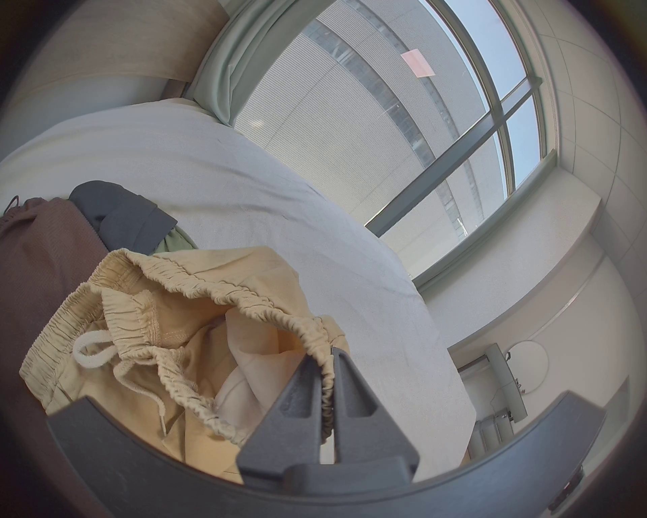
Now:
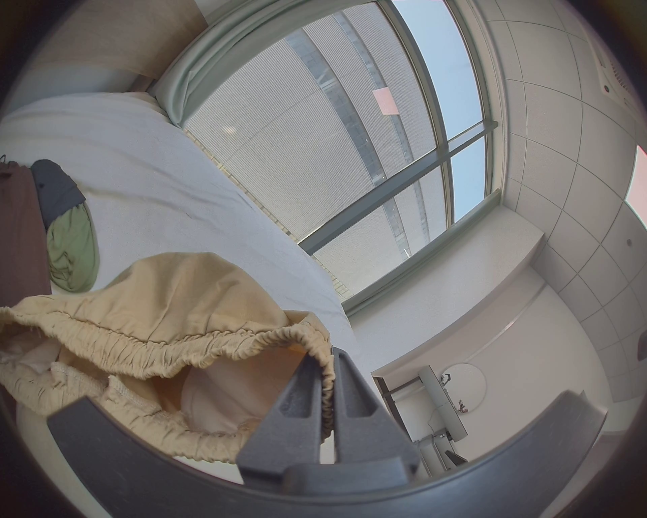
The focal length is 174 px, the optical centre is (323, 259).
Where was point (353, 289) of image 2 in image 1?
[419, 268]
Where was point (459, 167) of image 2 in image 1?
[515, 129]
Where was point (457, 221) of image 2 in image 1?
[518, 187]
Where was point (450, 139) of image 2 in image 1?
[502, 99]
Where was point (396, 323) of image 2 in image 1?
[464, 300]
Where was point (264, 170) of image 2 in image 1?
[325, 157]
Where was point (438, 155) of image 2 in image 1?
[493, 119]
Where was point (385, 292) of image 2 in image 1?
[452, 268]
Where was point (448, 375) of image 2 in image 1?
[508, 354]
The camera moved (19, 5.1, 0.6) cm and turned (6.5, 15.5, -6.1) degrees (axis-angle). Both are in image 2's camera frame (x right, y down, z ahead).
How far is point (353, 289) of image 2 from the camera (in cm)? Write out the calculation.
Match in image 1: (419, 268)
Lens distortion: too large to triangulate
Estimated depth ~ 209.5 cm
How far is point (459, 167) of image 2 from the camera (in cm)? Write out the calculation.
Match in image 1: (515, 129)
Lens distortion: too large to triangulate
Estimated depth ~ 140.1 cm
